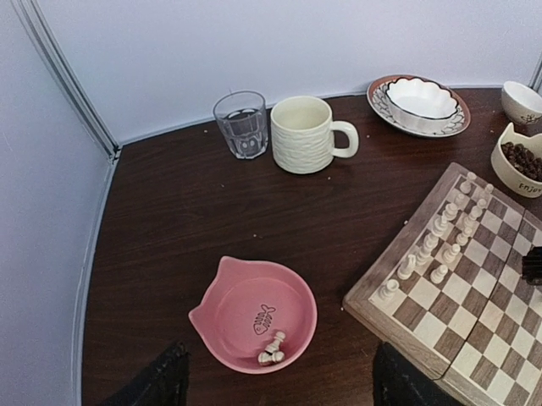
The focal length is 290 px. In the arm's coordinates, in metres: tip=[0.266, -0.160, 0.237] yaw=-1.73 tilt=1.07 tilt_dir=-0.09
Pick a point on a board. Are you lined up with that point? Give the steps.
Board: pixel (467, 329)
Spot straight below the gripper: (305, 381)
Offset right in the picture ~ 0.187 m
Offset up in the picture ~ 0.033 m
Picture right, in the arm's axes = (cos(yaw), sin(yaw)) = (cos(-1.73), sin(-1.73)) = (-0.159, -0.987)
Picture up, in the arm's axes = (-sin(yaw), cos(yaw)) = (0.987, -0.159)
Move = offset right * picture right + offset up * picture up = 0.187 * (-0.159, -0.987) + 0.033 * (0.987, -0.159) = (0.003, -0.190) m
New position = tip + move = (0.266, -0.160) + (0.003, -0.190) = (0.269, -0.350) m
Length of the move = sqrt(0.003**2 + (-0.190)**2) = 0.190 m
Lined up (within 0.02 m)? 0.190 >= 0.02, so no
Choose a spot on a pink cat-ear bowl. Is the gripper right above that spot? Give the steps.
Pink cat-ear bowl: pixel (255, 299)
Spot straight below the gripper: (305, 381)
Offset right in the picture ~ -0.057 m
Offset up in the picture ~ 0.096 m
Picture right, in the arm's axes = (cos(yaw), sin(yaw)) = (cos(-1.73), sin(-1.73)) = (-0.159, -0.987)
Picture up, in the arm's axes = (-sin(yaw), cos(yaw)) = (0.987, -0.159)
Move = offset right * picture right + offset up * picture up = -0.057 * (-0.159, -0.987) + 0.096 * (0.987, -0.159) = (0.104, 0.041) m
New position = tip + move = (0.266, -0.160) + (0.104, 0.041) = (0.370, -0.119) m
Length of the move = sqrt(0.104**2 + 0.041**2) = 0.112 m
Lined up (within 0.02 m)? 0.112 >= 0.02, so no
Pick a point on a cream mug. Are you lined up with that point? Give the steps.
Cream mug: pixel (301, 152)
Spot straight below the gripper: (305, 381)
Offset right in the picture ~ 0.007 m
Offset up in the picture ~ 0.296 m
Picture right, in the arm's axes = (cos(yaw), sin(yaw)) = (cos(-1.73), sin(-1.73)) = (-0.159, -0.987)
Picture up, in the arm's axes = (-sin(yaw), cos(yaw)) = (0.987, -0.159)
Move = offset right * picture right + offset up * picture up = 0.007 * (-0.159, -0.987) + 0.296 * (0.987, -0.159) = (0.291, -0.054) m
New position = tip + move = (0.266, -0.160) + (0.291, -0.054) = (0.557, -0.214) m
Length of the move = sqrt(0.291**2 + (-0.054)**2) = 0.296 m
Lined up (within 0.02 m)? 0.296 >= 0.02, so no
